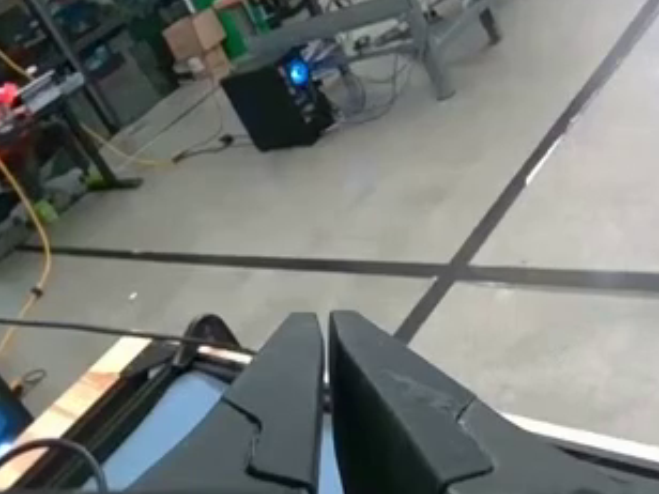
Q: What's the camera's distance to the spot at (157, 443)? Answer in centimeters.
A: 67.0 cm
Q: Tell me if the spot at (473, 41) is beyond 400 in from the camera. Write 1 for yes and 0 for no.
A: 0
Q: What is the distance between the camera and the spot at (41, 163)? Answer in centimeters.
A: 460.5 cm
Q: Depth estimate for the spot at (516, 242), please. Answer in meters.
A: 2.187 m
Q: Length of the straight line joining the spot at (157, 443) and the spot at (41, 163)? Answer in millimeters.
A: 4398 mm
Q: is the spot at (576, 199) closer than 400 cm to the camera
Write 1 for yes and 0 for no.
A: 1
